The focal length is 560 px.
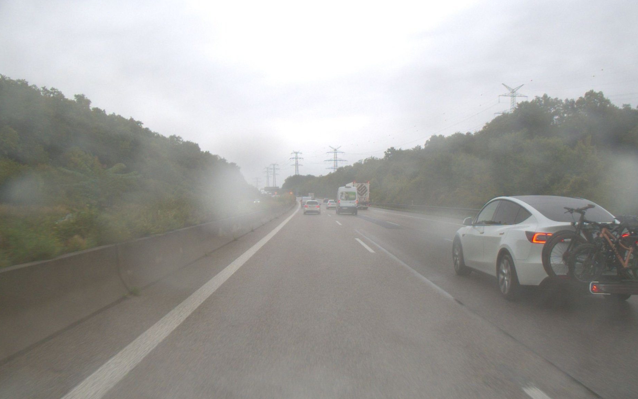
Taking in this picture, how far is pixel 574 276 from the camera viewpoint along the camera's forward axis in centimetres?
673

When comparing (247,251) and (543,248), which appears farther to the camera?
(247,251)

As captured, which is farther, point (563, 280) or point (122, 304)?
point (122, 304)

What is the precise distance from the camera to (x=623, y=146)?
6.49 m

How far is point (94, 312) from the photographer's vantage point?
7.18 metres

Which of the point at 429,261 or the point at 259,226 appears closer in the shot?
the point at 429,261

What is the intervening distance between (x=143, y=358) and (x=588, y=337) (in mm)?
4979

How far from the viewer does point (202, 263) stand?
43.3 ft

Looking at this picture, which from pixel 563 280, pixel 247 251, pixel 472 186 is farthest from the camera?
pixel 472 186

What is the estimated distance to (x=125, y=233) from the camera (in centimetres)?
933

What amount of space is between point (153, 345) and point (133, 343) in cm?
27

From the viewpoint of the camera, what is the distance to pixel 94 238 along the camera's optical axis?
8843mm

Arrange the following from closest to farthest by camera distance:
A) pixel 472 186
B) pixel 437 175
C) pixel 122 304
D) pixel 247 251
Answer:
pixel 122 304
pixel 247 251
pixel 472 186
pixel 437 175

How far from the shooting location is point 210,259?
1424 cm

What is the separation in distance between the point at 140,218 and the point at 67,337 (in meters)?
6.70

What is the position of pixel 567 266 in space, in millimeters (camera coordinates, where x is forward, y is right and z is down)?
(6850, 3087, 786)

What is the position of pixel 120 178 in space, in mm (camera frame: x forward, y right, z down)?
(13360, -4747, -477)

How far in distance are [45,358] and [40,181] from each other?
61875mm

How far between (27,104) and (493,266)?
84.8m

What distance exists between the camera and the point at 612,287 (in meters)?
6.55

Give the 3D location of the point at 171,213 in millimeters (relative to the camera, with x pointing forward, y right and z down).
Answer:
(13716, -3630, 335)

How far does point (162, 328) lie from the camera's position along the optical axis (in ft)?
21.9

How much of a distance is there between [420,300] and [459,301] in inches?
23.6
